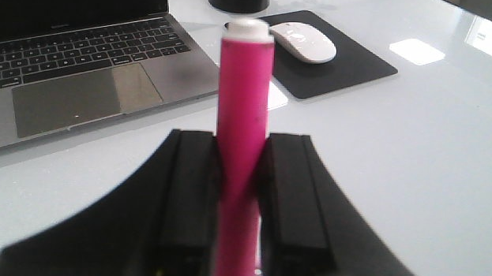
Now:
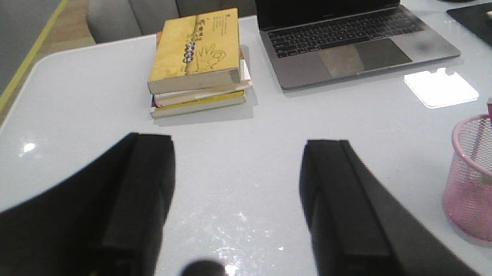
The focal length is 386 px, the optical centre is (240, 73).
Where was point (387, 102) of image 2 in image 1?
[106, 181]
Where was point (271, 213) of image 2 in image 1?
out of view
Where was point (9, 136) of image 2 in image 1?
out of view
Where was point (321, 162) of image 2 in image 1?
on the gripper
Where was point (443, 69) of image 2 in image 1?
[206, 112]
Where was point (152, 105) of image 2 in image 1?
out of view
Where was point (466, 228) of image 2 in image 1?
out of view
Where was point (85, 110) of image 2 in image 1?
out of view
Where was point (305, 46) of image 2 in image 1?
out of view
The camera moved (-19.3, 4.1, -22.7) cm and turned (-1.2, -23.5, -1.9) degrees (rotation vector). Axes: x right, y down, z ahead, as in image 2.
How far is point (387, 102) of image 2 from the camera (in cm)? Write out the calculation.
In image 1: (106, 181)
Lens distortion: small
Without the rotation = (106, 181) rotated by (1.2, 23.5, 1.9) degrees = (267, 165)
Disparity in x = 267 − 387 = -120 px
Pixels from centre = 267 − 240 = 27 px
Depth = (focal length × move right − pixels from centre × move ahead) / disparity = (386 × (-19.3) − 27 × (-22.7)) / (-120) = (-7449.8 − (-612.9)) / (-120) = -6836.9 / (-120) = 57.0 cm
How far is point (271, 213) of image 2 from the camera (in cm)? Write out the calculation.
In image 1: out of view, so can't triangulate
Depth by eye ≈ 44.8 cm
